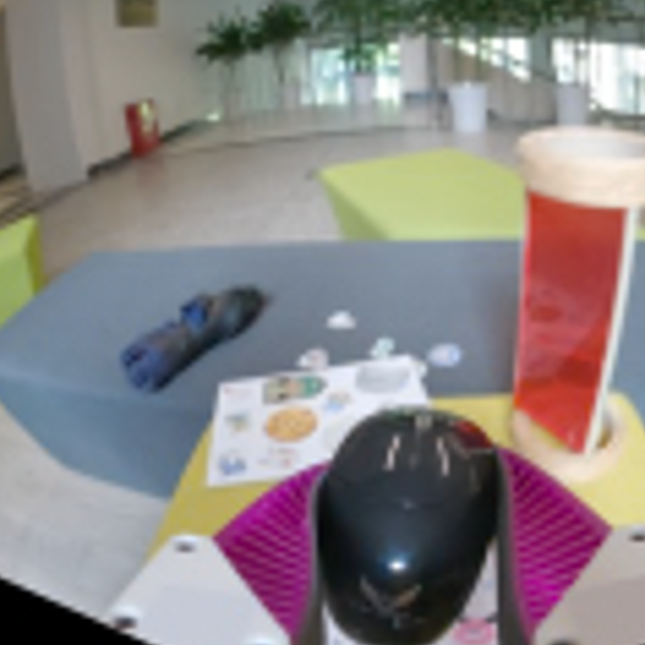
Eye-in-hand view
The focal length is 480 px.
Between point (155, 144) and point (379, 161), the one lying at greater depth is point (155, 144).
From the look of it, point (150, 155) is 4.68 m from the camera.
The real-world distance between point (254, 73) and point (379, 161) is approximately 5.43 m.
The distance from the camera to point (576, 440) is 0.32 m.
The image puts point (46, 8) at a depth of 3.33 m.
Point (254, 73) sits 5.87 m from the camera.
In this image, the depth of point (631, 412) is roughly 0.38 m.
